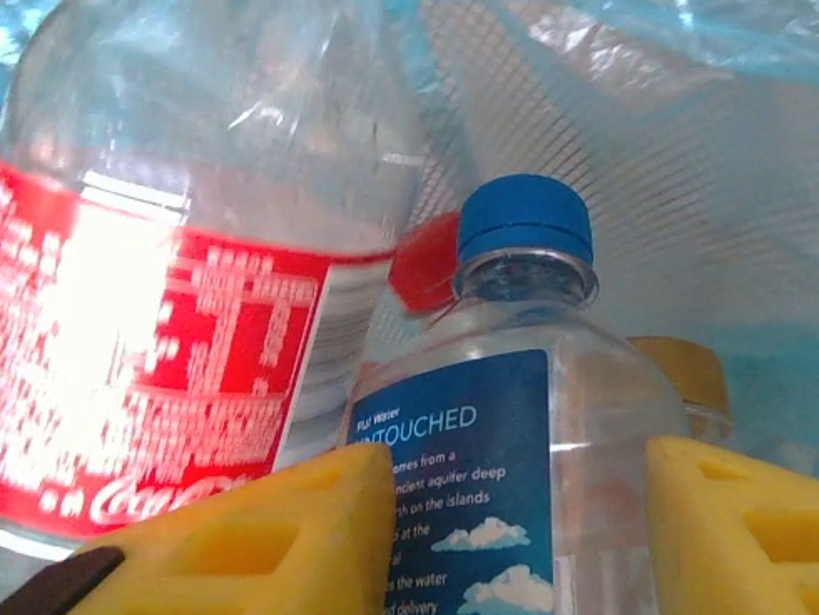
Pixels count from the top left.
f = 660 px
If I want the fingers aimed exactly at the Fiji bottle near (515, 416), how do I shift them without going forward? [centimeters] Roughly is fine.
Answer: 0 centimetres to the left, 1 centimetre up
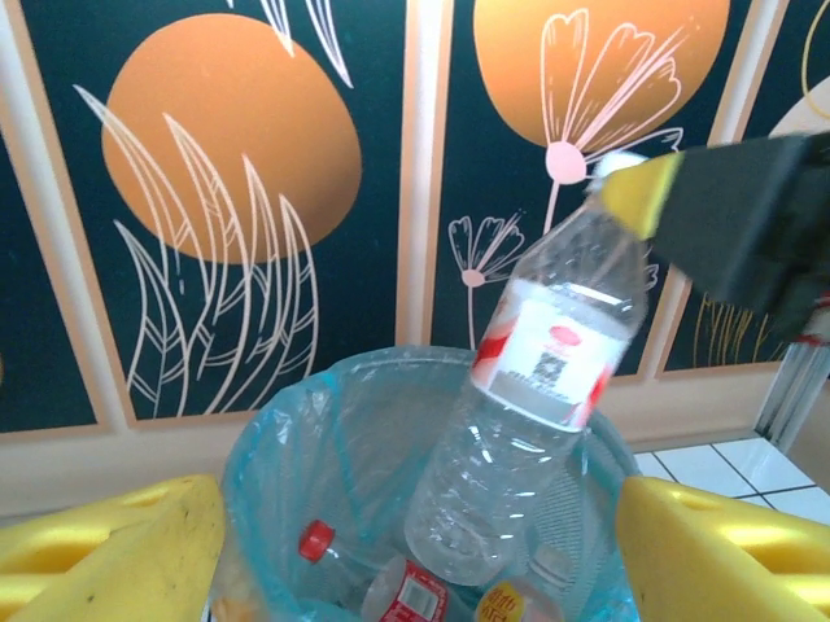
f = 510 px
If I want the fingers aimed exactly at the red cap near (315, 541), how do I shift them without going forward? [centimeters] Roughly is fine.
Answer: 8 centimetres to the left, 27 centimetres down
